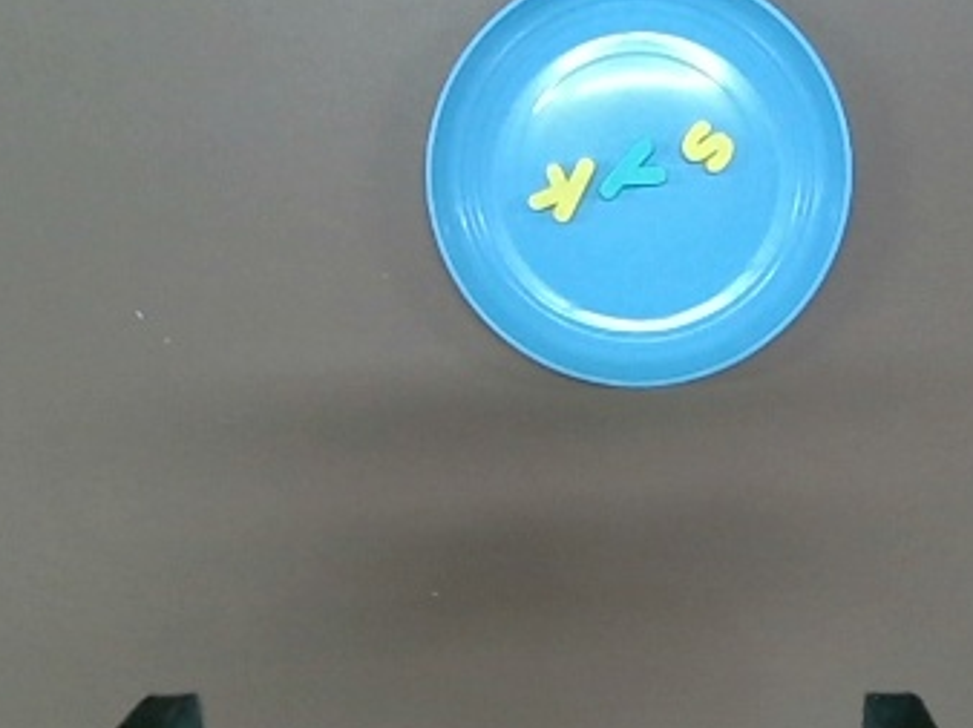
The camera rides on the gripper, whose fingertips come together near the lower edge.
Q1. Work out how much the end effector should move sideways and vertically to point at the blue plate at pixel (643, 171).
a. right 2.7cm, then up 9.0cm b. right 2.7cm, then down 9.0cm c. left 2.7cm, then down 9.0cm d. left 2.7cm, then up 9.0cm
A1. a.

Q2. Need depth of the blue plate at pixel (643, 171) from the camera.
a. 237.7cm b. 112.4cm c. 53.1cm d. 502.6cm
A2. c.

